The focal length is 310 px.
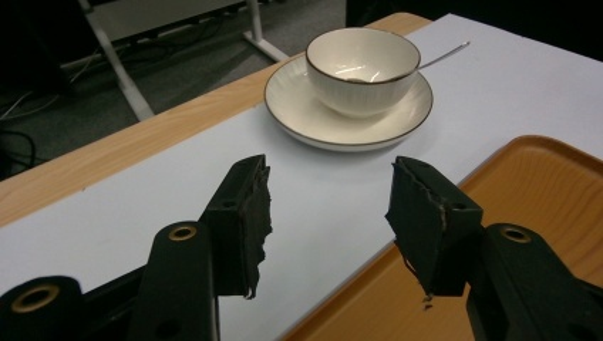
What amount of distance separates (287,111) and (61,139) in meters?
1.439

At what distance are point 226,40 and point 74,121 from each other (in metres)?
0.947

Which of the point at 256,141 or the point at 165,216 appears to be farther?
the point at 256,141

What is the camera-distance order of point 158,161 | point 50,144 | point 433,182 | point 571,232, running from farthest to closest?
point 50,144 → point 158,161 → point 571,232 → point 433,182

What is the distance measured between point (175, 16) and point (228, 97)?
139.7 cm

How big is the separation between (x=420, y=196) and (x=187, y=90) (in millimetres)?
1637

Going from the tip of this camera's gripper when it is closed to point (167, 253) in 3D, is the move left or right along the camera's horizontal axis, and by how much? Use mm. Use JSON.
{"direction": "left", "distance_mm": 38}

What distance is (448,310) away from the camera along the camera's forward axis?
20.8 cm

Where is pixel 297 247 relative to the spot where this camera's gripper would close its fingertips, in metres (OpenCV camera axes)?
(-0.013, 0.054, 0.134)

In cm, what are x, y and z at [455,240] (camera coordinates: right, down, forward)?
(3.7, 1.7, 7.5)

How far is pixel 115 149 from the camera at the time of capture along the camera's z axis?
36.2 centimetres

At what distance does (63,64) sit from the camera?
5.407 ft

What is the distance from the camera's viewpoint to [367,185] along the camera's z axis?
287 mm

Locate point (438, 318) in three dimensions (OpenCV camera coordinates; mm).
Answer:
(91, 99, 204)

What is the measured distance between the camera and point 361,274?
0.710 ft

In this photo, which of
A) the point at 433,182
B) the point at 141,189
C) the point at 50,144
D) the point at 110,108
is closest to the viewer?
the point at 433,182

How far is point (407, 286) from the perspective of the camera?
0.720ft

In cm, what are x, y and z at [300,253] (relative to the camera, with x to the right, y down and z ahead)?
(-0.1, 6.5, 24.4)

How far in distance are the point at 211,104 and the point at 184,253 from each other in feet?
1.247

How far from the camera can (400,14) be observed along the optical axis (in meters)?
0.578

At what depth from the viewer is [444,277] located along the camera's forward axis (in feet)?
0.255

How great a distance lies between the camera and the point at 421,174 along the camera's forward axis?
3.62 inches

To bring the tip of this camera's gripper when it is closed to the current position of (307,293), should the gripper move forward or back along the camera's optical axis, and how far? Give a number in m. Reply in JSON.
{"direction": "forward", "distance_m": 0.109}

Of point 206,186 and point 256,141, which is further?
point 256,141

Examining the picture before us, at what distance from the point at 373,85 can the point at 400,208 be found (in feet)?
0.645

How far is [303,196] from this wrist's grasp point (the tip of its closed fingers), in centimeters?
16.9

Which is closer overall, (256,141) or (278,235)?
(278,235)
